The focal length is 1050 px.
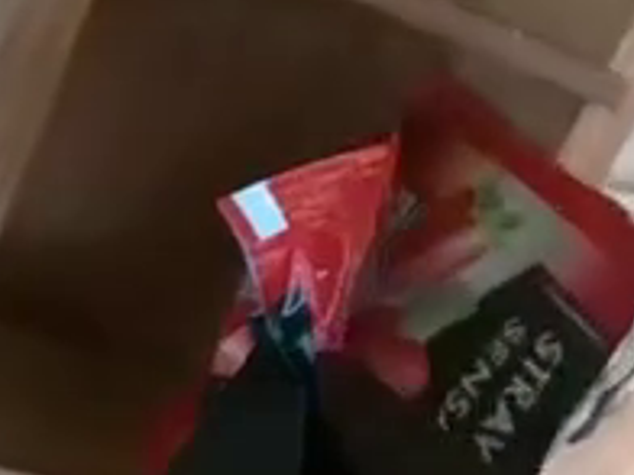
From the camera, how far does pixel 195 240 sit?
17.7cm

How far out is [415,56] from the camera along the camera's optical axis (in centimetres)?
17.1

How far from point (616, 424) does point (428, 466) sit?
0.537 feet

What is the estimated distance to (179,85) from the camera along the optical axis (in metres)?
0.166

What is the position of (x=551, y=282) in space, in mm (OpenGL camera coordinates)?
(27, -5, -125)

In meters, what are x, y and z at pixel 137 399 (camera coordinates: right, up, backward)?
(-0.030, -0.027, -0.172)

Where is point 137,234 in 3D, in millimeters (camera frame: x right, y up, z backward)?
(-30, 1, -174)

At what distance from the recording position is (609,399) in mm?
226

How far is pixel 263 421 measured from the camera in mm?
87

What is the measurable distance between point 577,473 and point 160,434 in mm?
108

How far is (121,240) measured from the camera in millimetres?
174

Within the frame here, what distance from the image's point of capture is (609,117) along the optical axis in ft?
0.476

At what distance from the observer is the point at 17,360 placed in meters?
0.166

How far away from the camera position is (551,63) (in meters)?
0.146
